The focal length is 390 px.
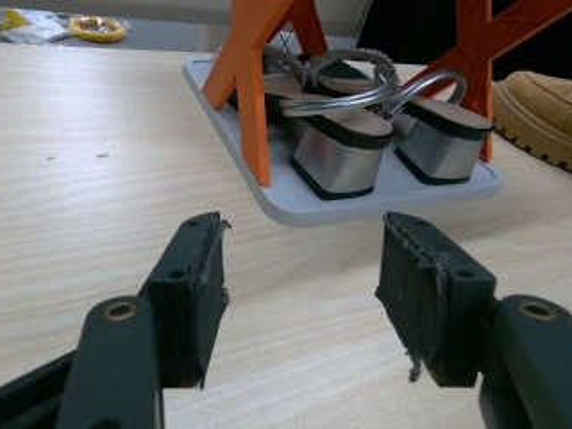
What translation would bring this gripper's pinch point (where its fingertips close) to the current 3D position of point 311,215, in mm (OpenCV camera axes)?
(12, -7, 145)

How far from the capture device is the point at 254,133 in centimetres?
26.5

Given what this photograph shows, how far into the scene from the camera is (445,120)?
0.30m

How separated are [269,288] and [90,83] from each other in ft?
0.87

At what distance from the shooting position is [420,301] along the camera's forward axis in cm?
8.1

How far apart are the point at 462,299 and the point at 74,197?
229 mm

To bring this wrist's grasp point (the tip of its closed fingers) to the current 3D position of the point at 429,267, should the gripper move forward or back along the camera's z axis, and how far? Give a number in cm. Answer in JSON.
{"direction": "back", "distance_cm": 3.5}

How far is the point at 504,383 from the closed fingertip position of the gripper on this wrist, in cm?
6.2

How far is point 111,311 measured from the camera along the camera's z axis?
0.07 metres

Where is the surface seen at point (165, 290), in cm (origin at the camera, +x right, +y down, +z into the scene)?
(-2.3, 1.4, 7.2)

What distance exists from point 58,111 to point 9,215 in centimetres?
12.3

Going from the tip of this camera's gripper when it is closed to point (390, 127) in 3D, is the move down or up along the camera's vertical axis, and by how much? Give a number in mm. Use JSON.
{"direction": "up", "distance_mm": 66}

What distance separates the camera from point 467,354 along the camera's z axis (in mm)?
74

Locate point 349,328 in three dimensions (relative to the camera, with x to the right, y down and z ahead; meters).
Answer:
(0.034, 0.061, 0.209)

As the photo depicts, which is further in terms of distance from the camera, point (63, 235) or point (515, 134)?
point (515, 134)

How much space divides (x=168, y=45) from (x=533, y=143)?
200.8cm

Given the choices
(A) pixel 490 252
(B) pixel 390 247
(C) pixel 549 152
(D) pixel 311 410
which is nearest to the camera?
(B) pixel 390 247

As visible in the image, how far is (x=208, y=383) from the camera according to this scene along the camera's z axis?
16.8cm

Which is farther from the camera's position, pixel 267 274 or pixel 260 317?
pixel 267 274

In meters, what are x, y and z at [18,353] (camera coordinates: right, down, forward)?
(-0.112, 0.058, 0.157)

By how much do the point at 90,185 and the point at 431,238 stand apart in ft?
0.73

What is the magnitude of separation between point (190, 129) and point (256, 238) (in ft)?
0.43

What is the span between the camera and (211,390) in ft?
0.55

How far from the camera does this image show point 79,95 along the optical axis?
1.062ft

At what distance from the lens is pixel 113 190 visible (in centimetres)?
24.6

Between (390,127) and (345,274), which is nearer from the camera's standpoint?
(345,274)

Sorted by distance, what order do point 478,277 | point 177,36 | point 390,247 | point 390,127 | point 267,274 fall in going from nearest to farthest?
point 478,277, point 390,247, point 267,274, point 390,127, point 177,36
